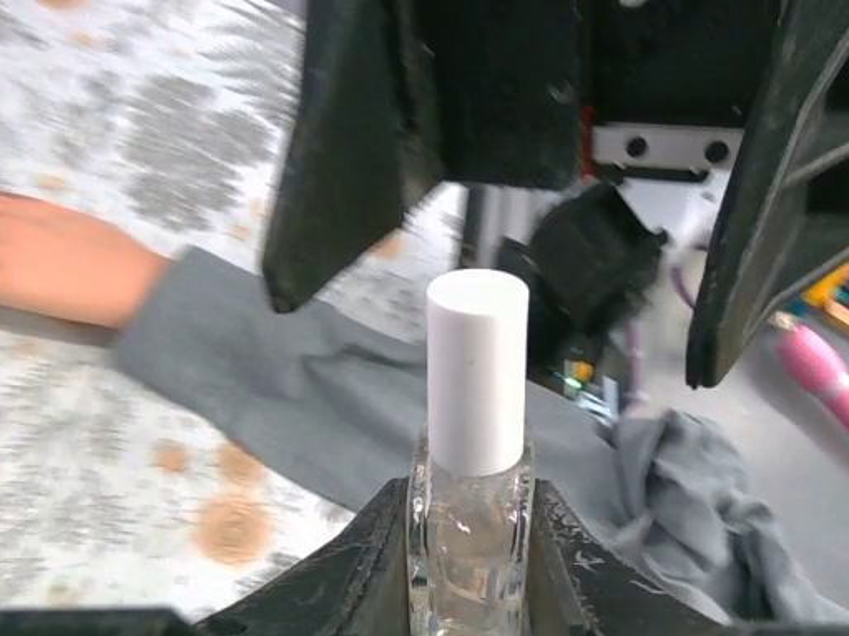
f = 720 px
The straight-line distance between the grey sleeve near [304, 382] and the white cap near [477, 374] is 0.341 m.
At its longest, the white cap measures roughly 0.032 m.
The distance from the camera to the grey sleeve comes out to 0.428 m.
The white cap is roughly 0.015 m across.
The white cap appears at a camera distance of 0.104 m.
